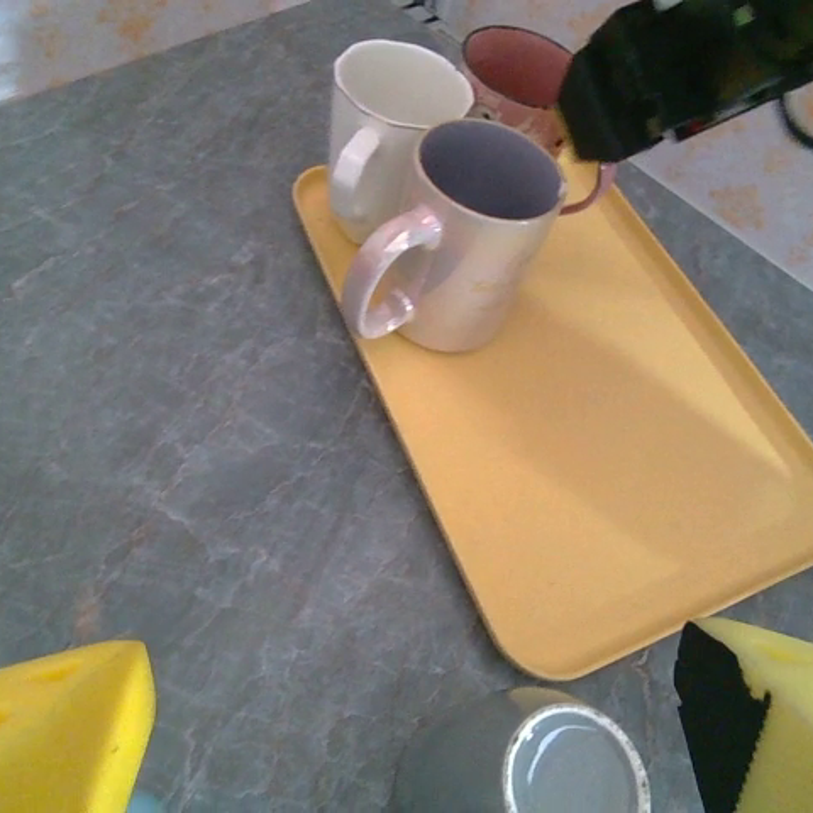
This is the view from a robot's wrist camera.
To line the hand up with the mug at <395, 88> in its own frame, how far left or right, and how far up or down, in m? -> Aligning the claw with the mug at <395, 88> in the gripper's frame takes 0.012 meters to the left and 0.071 meters up.
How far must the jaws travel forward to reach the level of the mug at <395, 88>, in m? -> Roughly 0.386 meters ahead of the tips.
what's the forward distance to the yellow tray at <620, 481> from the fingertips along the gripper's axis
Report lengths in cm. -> Close to 28.0 centimeters.
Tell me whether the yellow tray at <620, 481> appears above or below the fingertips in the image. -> The yellow tray at <620, 481> appears above the fingertips in the image.
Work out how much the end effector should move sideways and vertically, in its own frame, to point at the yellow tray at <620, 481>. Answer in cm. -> The gripper should go 12.8 centimeters to the right and 14.6 centimeters down.
